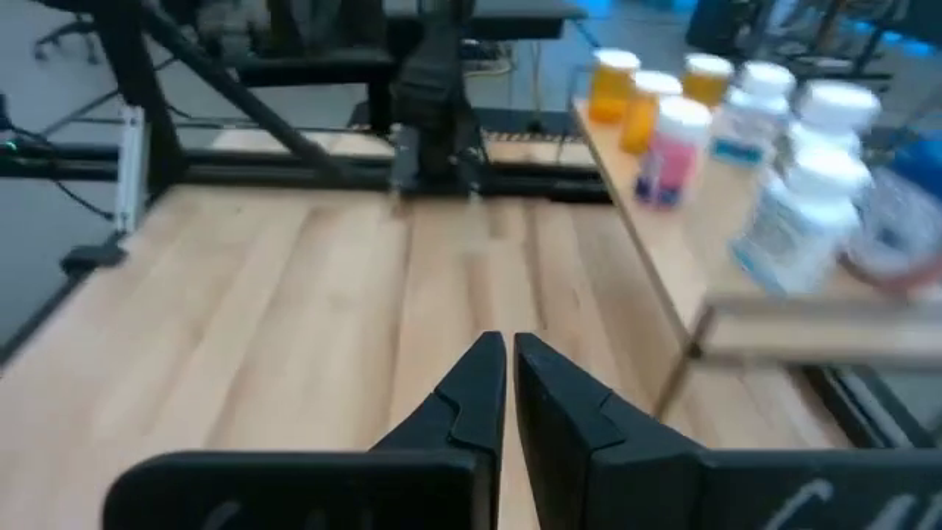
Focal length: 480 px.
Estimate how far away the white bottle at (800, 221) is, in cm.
28.3
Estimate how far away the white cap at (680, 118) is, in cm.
35.1
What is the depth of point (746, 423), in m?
0.406
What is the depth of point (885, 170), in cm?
30.9
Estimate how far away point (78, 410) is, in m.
0.383
